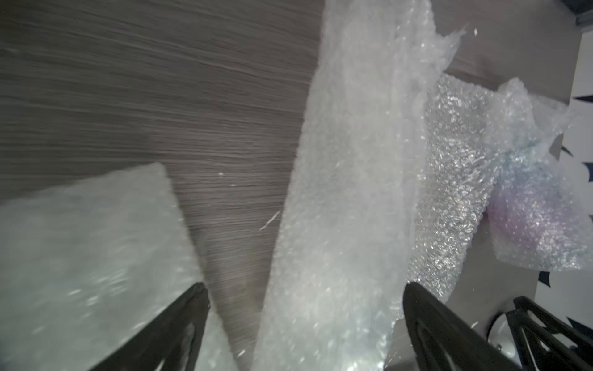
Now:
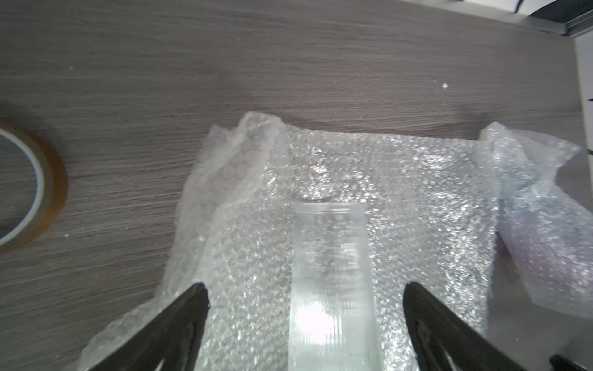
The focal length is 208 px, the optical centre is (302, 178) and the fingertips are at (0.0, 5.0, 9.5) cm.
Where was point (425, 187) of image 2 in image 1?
[439, 131]
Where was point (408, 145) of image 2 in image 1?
[434, 79]
